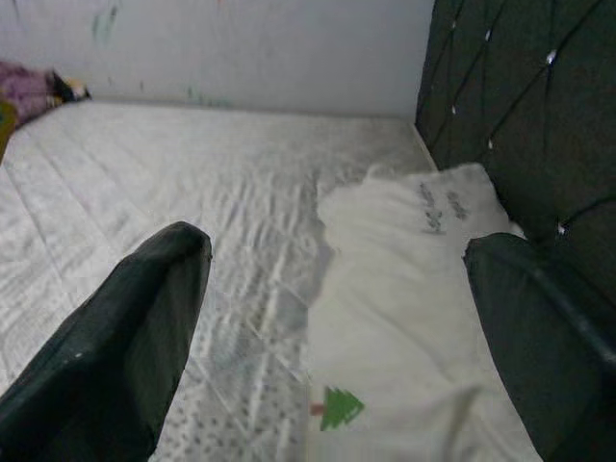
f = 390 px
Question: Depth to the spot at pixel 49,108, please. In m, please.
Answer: 1.390 meters

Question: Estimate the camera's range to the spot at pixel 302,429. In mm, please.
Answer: 459 millimeters

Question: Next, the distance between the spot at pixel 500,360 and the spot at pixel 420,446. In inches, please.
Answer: 10.7 inches

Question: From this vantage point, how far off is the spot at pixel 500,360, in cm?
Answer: 8.9 centimeters

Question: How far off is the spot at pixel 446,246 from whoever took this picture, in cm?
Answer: 47.6 centimeters

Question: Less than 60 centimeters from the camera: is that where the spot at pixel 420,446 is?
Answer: yes

